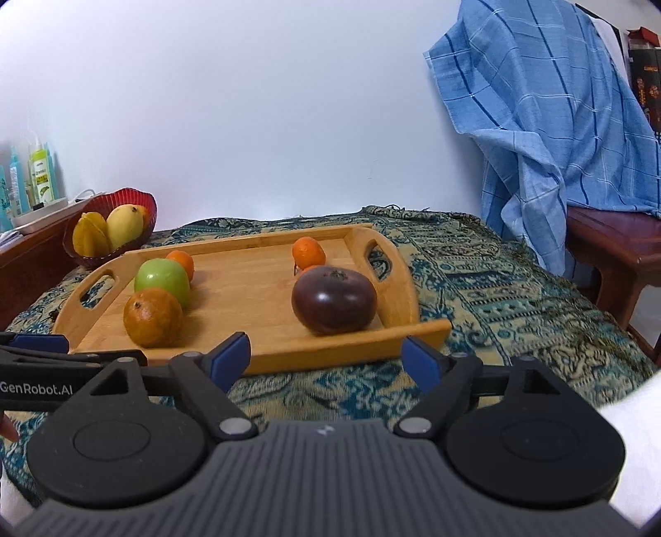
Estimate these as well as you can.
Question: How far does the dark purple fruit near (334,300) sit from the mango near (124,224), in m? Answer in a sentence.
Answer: The dark purple fruit near (334,300) lies at a distance from the mango near (124,224) of about 0.458 meters.

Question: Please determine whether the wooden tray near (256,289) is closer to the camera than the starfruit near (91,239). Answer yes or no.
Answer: Yes.

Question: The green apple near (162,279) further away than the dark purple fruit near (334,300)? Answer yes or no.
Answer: Yes.

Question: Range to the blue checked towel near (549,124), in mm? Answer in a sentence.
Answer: The z-distance from the camera to the blue checked towel near (549,124) is 500 millimeters.

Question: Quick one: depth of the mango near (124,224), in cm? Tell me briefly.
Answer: The mango near (124,224) sits 46.8 centimeters from the camera.

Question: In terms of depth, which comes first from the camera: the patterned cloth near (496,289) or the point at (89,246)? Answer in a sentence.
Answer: In the depth comparison of the patterned cloth near (496,289) and the point at (89,246), the closer one is the patterned cloth near (496,289).

